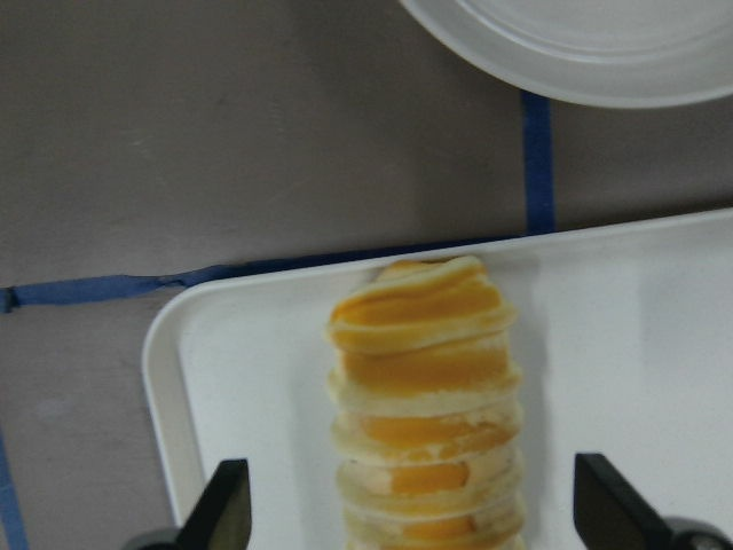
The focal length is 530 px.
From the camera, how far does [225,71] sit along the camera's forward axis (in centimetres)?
19.7

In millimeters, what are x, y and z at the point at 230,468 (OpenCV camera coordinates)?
(-36, 50, 138)

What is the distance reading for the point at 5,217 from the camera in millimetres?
213

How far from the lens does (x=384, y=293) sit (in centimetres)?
17.4

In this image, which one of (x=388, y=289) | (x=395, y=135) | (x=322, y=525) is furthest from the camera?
(x=322, y=525)

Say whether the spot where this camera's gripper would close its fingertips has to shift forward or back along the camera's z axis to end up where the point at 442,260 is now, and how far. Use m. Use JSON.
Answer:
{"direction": "forward", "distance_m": 0.030}

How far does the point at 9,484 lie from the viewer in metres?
0.235

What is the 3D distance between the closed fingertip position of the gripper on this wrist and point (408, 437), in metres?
0.011

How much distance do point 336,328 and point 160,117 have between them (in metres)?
0.106

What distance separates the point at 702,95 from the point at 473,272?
0.088 meters

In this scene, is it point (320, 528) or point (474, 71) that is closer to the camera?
point (474, 71)

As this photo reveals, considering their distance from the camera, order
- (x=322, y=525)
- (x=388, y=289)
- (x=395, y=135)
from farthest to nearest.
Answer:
(x=322, y=525), (x=395, y=135), (x=388, y=289)

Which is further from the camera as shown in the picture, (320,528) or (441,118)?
(320,528)

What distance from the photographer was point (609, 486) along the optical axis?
0.124 m

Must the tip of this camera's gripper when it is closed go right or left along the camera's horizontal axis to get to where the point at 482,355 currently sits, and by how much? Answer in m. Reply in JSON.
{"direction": "right", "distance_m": 0.025}

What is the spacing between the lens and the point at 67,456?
23.0cm

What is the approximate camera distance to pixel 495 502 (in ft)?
0.578

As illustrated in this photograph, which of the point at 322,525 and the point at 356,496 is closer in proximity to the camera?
the point at 356,496

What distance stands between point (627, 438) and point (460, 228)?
0.104 meters

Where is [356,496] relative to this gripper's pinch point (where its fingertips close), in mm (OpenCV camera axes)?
(-16, 18, 22)

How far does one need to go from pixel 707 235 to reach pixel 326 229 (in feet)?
0.453

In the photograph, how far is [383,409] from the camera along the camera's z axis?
0.169 metres

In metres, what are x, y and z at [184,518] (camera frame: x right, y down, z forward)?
(-0.077, 0.102, 0.222)

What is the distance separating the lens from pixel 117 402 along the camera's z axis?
22.3 cm

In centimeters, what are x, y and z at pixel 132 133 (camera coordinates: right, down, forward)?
(-9.0, -5.4, 20.3)

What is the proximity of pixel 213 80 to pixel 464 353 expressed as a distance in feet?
0.439

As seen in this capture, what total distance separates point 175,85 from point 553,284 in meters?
0.159
